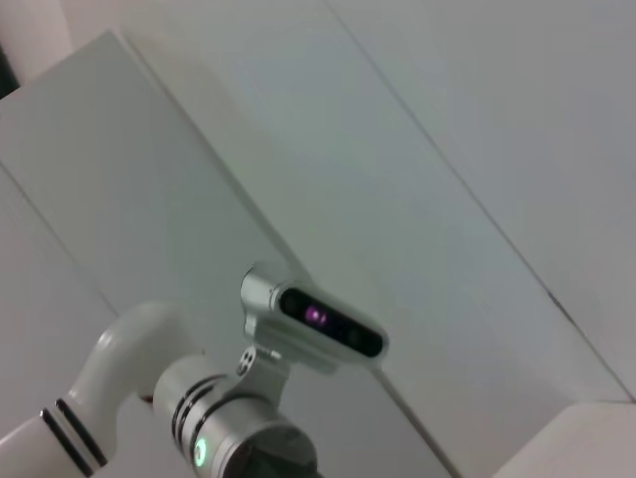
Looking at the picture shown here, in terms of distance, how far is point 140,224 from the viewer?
4.818ft

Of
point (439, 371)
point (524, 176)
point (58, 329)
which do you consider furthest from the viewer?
point (58, 329)

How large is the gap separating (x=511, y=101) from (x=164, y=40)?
845 millimetres

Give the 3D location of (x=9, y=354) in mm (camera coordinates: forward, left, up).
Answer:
(1419, 653, -244)

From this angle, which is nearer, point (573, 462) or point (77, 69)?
point (573, 462)

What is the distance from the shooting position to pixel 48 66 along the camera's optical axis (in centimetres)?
232.2

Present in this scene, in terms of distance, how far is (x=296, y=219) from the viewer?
50.53 inches

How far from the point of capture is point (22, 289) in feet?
4.696

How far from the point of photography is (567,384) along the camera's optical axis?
2.691ft

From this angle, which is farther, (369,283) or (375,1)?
(369,283)

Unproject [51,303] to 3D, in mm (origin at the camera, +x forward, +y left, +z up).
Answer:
(1436, 572, -138)

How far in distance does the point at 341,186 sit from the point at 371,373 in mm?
638

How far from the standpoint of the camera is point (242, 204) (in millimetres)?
1492

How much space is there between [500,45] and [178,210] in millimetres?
1031

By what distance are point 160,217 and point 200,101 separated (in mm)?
297

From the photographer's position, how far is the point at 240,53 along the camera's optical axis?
980 mm

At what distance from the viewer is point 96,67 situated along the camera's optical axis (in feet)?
4.850

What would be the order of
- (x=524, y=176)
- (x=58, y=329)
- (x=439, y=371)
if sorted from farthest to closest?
(x=58, y=329)
(x=439, y=371)
(x=524, y=176)

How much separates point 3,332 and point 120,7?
71.7cm

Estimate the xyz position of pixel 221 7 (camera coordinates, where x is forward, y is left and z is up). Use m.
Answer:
(0.930, 0.133, 0.319)

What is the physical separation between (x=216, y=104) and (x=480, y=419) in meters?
0.733

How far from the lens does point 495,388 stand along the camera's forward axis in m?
1.000
